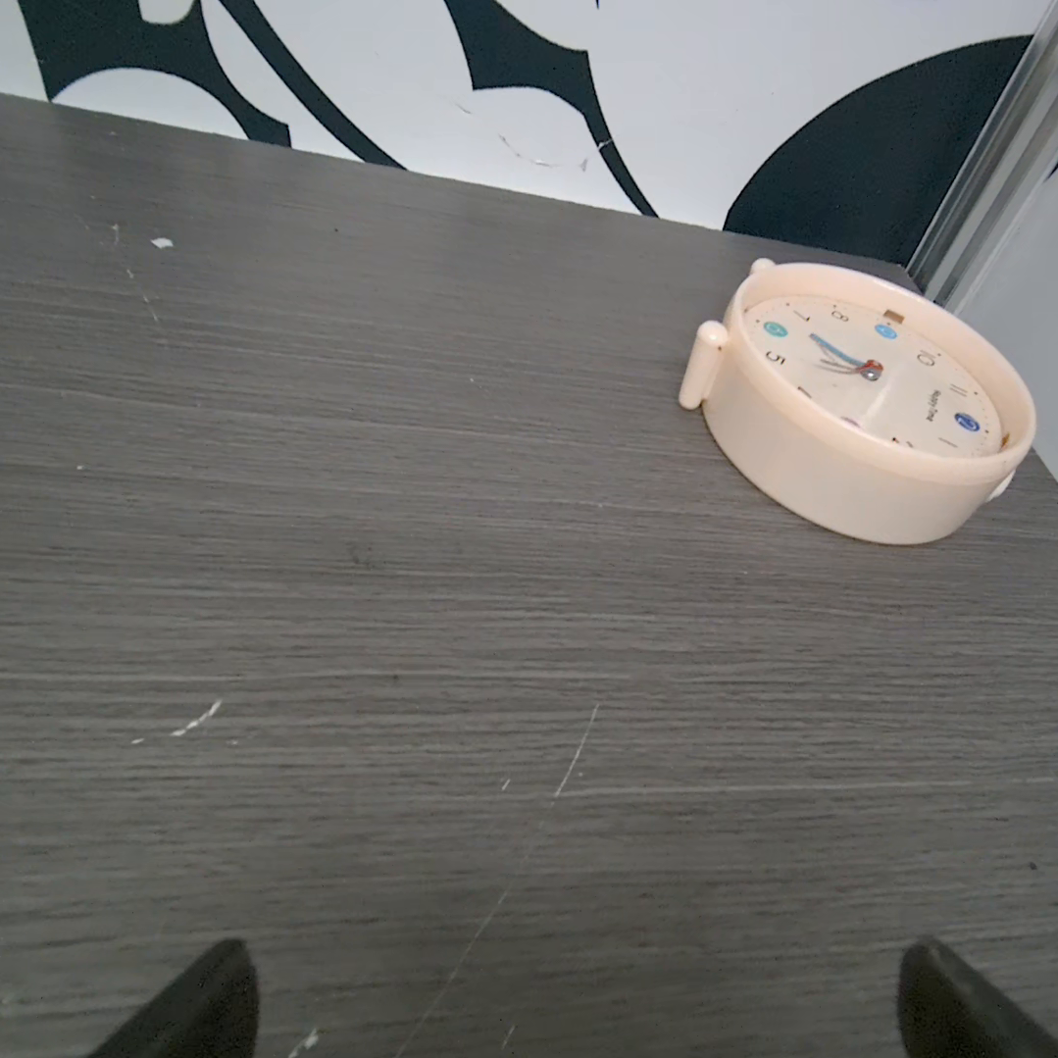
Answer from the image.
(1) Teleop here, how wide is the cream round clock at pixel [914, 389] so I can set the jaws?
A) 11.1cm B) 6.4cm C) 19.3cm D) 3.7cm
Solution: A) 11.1cm
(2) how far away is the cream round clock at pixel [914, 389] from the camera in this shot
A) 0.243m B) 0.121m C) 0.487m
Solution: A) 0.243m
